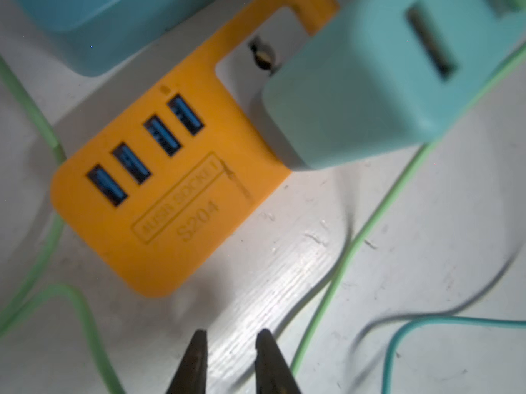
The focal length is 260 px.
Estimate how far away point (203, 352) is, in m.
0.084
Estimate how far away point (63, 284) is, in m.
0.103
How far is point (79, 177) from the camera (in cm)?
7.8
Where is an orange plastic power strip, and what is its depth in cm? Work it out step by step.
Pixel: (154, 226)
Endpoints: (171, 70), (275, 188)
Apparent size = √((275 - 171)² + (188 - 70)²) = 157 px
Physical size ≈ 4.9 cm
Depth = focal length × physical size / apparent size = 260 × 4.9 / 157 = 8.1 cm
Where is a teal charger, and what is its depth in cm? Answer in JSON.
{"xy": [375, 88], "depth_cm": 5.3}
